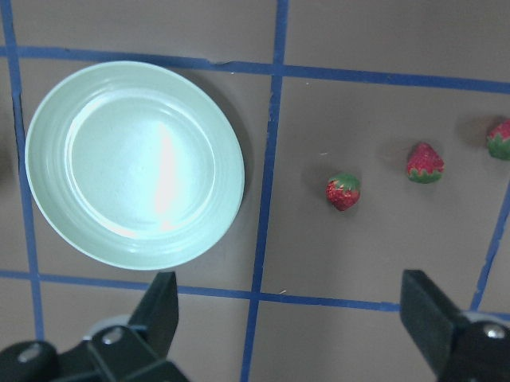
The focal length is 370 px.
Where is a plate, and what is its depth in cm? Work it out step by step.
Position in the image: (133, 157)
Edge pixels: (26, 165), (243, 165)
Size in the image = 243 - 26 = 217 px
Real size: about 19.7 cm
Distance from the camera = focal length * real size / size in the image = 370 * 19.7 / 217 = 33.6 cm
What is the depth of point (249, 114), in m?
0.346
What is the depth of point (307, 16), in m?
0.320
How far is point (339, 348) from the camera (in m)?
0.426
